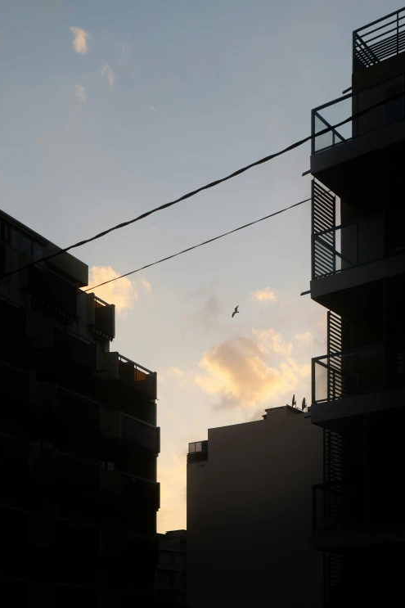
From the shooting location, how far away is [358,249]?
20.5 meters

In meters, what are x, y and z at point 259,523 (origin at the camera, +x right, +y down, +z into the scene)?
(3.08, 11.77, 48.98)

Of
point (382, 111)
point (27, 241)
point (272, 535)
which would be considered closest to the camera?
point (382, 111)

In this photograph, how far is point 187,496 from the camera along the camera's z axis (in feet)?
175

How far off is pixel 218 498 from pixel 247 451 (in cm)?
337

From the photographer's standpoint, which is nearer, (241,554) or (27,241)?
(27,241)

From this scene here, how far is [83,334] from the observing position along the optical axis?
44388 millimetres

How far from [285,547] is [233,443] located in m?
6.54

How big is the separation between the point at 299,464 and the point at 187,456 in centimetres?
905

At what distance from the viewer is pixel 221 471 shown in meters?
51.4

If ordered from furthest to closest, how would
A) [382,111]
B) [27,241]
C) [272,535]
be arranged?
[272,535] → [27,241] → [382,111]

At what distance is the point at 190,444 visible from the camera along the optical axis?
57.2m

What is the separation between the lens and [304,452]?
4840 centimetres

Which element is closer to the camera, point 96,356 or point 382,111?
point 382,111

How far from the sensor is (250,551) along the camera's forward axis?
160ft

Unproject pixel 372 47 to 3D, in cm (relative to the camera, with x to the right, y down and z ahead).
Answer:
(447, -674, 2389)

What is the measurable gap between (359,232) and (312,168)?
1.87m

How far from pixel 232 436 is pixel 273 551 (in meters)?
6.78

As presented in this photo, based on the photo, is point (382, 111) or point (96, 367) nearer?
point (382, 111)

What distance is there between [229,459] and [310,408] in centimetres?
3135

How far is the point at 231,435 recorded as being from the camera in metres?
51.2

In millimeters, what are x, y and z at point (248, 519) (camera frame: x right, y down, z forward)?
(2477, 11635, 49320)

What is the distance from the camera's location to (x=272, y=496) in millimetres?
48751
